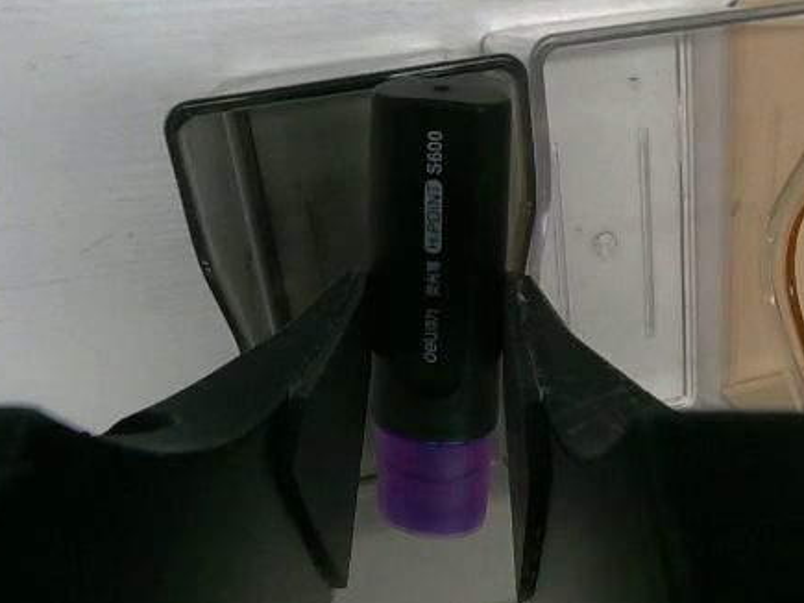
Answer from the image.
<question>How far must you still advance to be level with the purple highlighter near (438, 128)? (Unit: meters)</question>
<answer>It's 0.011 meters.</answer>
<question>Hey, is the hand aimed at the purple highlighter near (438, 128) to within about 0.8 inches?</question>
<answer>no</answer>
